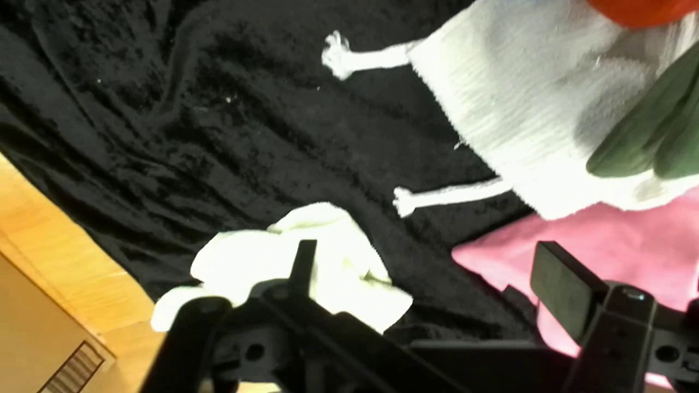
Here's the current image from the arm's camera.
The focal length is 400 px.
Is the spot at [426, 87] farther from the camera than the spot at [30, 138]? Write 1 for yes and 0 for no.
0
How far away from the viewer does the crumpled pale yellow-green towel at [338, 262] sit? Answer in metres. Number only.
0.350
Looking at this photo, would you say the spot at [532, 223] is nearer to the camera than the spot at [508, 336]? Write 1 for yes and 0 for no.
1
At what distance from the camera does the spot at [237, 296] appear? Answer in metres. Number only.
0.359
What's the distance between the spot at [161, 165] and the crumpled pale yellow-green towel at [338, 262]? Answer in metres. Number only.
0.182
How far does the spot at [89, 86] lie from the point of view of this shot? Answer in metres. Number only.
0.334
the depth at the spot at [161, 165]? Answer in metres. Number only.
0.361
